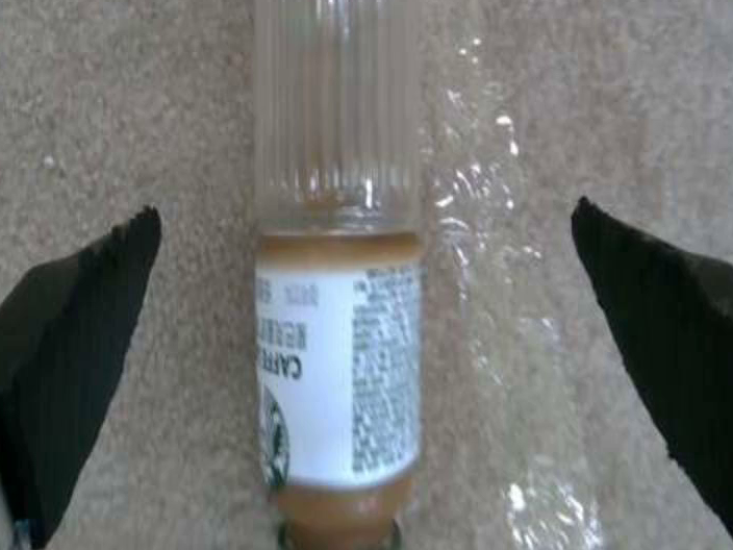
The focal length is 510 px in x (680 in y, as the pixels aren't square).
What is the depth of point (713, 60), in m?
0.25
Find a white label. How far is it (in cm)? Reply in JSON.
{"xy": [339, 334], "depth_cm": 14.2}
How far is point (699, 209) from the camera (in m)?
0.24
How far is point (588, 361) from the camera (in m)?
0.23
